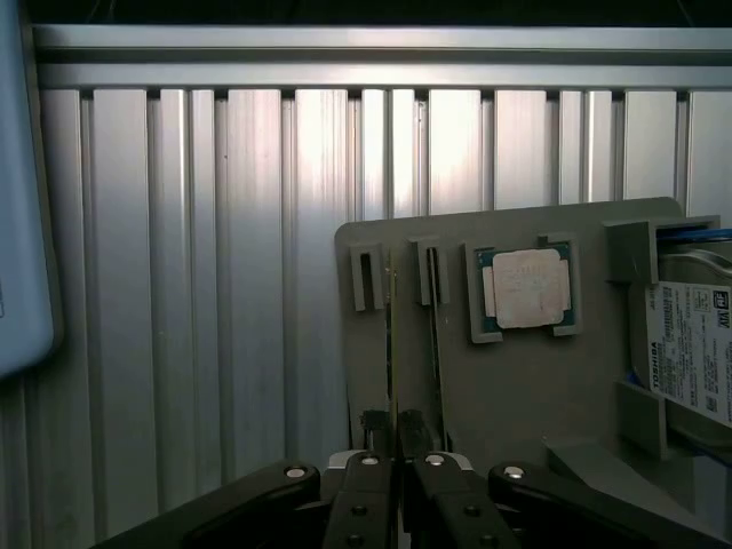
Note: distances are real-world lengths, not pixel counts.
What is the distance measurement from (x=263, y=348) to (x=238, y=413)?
43 mm

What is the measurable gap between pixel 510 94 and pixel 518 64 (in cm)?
1.9

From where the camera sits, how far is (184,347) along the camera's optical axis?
27.0 centimetres

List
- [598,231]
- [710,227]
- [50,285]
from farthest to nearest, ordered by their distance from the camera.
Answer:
[598,231], [50,285], [710,227]

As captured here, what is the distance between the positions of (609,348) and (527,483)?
20.7 centimetres

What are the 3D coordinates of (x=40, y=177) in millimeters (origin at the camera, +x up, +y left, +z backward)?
(56, 178, -245)

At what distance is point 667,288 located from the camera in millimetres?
224

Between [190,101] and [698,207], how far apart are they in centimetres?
31.3

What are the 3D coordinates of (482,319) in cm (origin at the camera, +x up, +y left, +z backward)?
(-2.2, -6.6, -25.4)

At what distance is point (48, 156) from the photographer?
10.39 inches

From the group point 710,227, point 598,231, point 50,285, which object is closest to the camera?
point 710,227

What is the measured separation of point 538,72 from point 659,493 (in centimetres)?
23.5

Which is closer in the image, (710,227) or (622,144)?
(710,227)

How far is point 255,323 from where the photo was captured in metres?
0.270

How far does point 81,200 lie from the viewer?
0.872 feet

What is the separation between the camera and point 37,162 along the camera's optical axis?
24.3cm

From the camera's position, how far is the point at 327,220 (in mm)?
268

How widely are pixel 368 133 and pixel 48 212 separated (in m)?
0.186

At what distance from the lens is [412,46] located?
10.39 inches

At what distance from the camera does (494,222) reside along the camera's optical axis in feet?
0.861

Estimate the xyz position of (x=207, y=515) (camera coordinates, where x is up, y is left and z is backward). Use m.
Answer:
(-0.042, 0.028, -0.079)

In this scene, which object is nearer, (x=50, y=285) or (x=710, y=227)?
(x=710, y=227)
